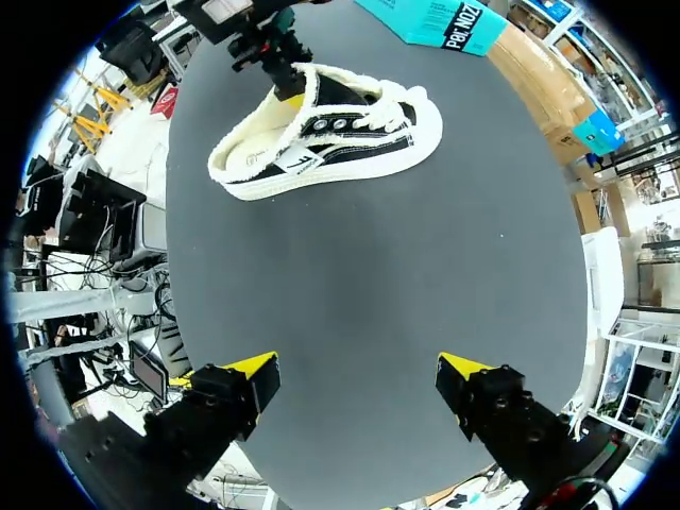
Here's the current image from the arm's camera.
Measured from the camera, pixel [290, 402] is 22 cm away.
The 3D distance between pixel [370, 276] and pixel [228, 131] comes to 27 cm.
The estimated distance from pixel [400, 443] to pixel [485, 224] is 31 cm.
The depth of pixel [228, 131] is 22 cm.
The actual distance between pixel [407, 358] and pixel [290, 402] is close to 14 cm.
